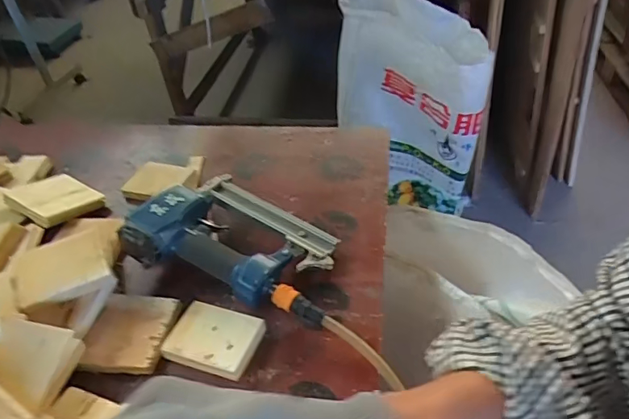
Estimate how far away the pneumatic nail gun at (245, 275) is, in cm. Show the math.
Opposite edges: (118, 234), (323, 312)
Real size: about 27.5 cm
Apparent size = sqrt((323 - 118)^2 + (312 - 234)^2) = 219 px
Focal length: about 480 px
Distance from the camera = focal length * real size / apparent size = 480 * 27.5 / 219 = 60.3 cm
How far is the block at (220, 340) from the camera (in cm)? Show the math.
Opposite edges: (173, 326), (255, 353)
Real size: about 9.6 cm
Apparent size = sqrt((255 - 173)^2 + (353 - 326)^2) = 86 px
Distance from the camera = focal length * real size / apparent size = 480 * 9.6 / 86 = 53.6 cm
